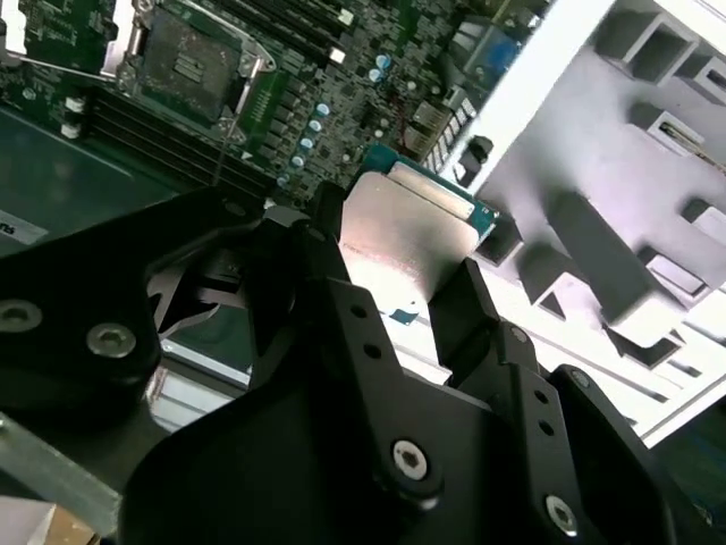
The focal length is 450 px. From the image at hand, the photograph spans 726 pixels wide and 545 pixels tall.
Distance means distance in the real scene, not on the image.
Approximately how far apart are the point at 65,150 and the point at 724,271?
0.518m

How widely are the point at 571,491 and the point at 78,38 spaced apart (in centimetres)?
37.3

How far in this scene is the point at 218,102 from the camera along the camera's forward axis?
311 millimetres

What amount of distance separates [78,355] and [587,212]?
33.0cm

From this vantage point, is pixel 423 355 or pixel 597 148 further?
pixel 423 355

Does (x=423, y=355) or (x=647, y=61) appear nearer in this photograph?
(x=647, y=61)

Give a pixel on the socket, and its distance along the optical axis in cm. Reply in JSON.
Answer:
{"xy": [187, 58], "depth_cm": 29.8}

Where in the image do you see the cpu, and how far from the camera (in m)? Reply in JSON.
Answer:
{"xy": [411, 221], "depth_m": 0.140}

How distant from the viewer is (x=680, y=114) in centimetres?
30.4

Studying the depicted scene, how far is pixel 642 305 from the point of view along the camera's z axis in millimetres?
221

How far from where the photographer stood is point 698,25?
277 mm

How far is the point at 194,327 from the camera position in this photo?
24.4 cm

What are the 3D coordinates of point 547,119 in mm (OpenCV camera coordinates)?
(131, -105, 314)

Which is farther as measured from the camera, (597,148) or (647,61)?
(597,148)

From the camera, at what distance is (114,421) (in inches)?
2.42

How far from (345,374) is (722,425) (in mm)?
1998

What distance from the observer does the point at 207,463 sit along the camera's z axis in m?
0.057

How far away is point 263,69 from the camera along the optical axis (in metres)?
0.299

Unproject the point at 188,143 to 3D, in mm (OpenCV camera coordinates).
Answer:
(-127, -92, 328)
